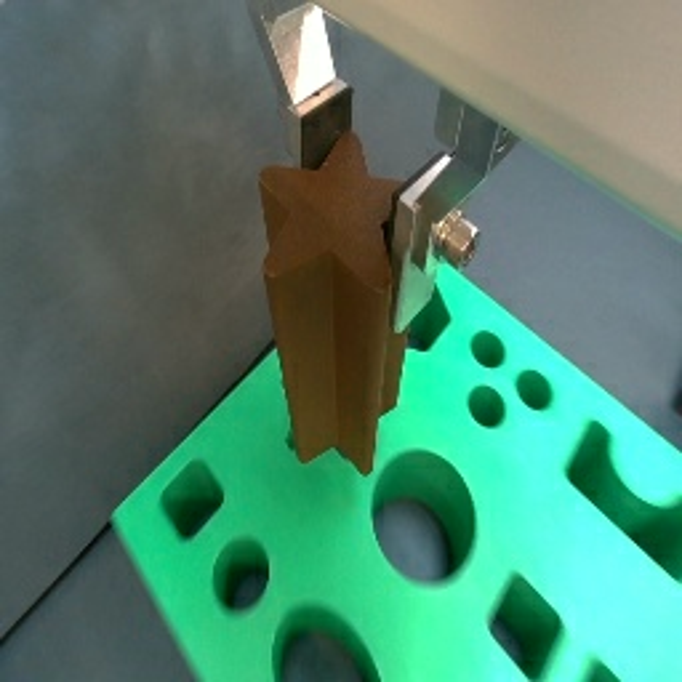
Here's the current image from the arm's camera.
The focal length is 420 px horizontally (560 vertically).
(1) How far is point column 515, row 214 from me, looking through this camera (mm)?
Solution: Around 395 millimetres
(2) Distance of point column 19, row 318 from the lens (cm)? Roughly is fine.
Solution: Around 22 centimetres
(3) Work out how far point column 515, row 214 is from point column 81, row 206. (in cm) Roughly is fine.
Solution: Around 36 centimetres
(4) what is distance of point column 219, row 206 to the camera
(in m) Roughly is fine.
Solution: Around 0.29 metres
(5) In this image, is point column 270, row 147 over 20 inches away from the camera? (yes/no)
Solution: No
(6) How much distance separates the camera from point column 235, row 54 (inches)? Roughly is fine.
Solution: Around 12 inches
